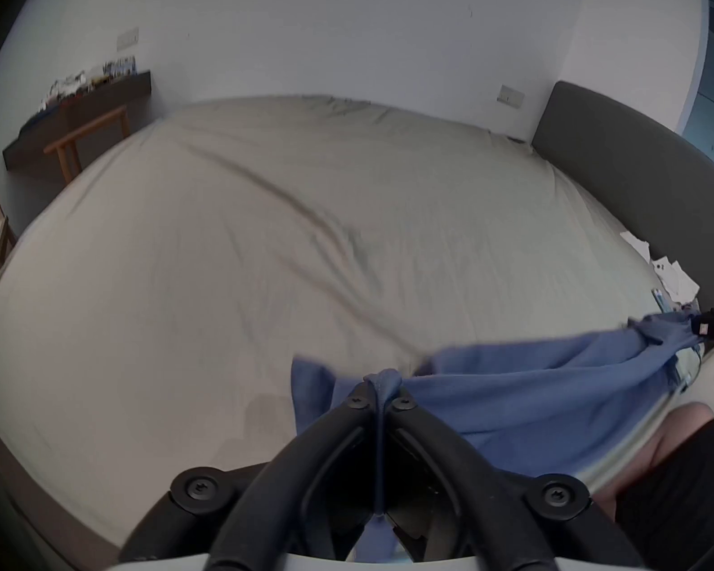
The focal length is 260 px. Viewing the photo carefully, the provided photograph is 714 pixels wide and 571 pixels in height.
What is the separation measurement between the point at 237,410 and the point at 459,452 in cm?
18.9

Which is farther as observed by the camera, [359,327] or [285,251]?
[285,251]

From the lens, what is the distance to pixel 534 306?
0.298 meters

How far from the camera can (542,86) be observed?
35.56 inches

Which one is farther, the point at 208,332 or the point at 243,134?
the point at 243,134

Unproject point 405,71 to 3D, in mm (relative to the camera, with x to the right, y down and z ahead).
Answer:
(211, -1047, 945)

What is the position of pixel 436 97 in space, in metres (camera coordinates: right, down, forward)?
(0.391, -0.980, 1.046)

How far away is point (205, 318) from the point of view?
0.767 feet

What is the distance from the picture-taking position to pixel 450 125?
3.333ft

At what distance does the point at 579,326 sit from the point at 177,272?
0.553 meters

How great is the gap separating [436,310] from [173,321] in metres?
0.285

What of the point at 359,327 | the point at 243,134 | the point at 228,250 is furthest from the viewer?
the point at 243,134

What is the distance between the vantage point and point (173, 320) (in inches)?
8.85

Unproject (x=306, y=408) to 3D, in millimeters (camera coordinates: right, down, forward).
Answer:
(-42, 98, 189)

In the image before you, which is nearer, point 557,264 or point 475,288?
point 475,288

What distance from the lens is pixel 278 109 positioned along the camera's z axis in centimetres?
79.8

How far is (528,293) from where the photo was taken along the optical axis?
1.024 ft

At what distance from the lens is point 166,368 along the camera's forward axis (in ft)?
0.632

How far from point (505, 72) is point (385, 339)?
1555 millimetres

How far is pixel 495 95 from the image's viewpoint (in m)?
1.006

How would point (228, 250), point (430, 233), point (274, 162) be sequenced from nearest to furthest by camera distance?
point (228, 250), point (430, 233), point (274, 162)

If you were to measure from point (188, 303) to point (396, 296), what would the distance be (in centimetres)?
23.1

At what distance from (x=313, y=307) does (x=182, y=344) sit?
141mm
